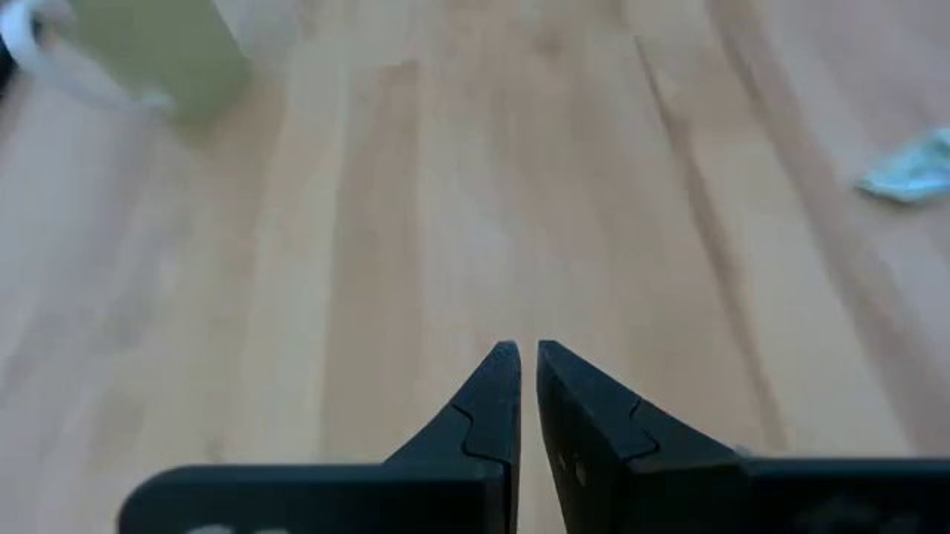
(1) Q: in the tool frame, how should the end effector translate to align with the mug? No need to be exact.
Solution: 8 inches left, then 3 inches up
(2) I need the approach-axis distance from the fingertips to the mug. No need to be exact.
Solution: about 8 inches
